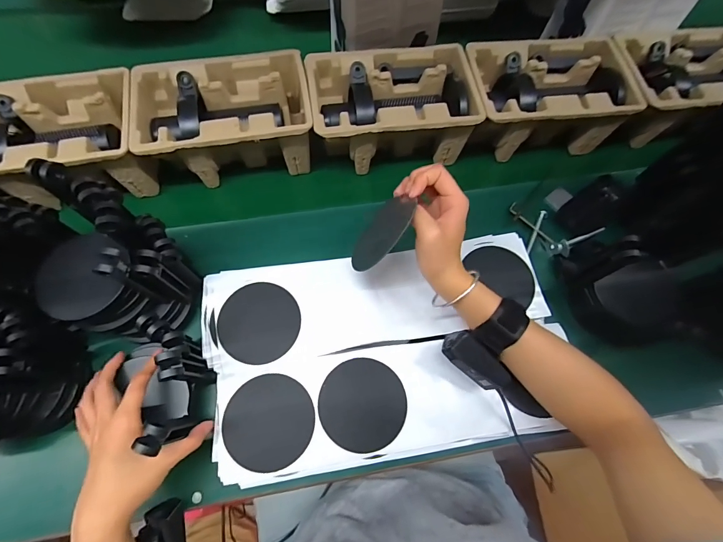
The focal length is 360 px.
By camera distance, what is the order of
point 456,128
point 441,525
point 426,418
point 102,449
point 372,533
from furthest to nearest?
point 456,128
point 426,418
point 372,533
point 102,449
point 441,525

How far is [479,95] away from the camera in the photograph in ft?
1.598

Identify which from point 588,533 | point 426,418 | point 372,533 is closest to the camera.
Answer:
point 372,533

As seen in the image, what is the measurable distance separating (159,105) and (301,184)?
0.221m

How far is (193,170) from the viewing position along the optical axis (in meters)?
0.501

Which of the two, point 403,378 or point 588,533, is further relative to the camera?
point 588,533

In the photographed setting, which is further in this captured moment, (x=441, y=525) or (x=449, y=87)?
(x=449, y=87)

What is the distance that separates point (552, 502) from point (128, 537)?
2.435 feet

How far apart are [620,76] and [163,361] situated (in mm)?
669

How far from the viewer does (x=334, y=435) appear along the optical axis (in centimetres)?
38.0

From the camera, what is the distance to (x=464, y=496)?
441 millimetres

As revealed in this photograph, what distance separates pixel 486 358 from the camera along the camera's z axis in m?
0.363

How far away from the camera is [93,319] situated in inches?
15.72

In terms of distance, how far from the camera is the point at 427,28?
1.803ft

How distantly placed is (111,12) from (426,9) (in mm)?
616

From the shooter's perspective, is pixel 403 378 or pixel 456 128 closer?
pixel 403 378

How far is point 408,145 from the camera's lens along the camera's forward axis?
55.9 cm

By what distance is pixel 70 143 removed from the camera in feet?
1.421

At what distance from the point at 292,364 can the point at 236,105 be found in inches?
14.52

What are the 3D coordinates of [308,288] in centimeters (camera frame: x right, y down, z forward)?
(-6.4, 2.1, 43.7)

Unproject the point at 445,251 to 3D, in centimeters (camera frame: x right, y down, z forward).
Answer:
(8.1, -1.9, 34.8)

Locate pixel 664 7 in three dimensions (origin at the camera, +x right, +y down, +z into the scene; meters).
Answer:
(0.426, -0.371, 0.509)

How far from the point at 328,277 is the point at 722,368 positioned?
0.470 metres
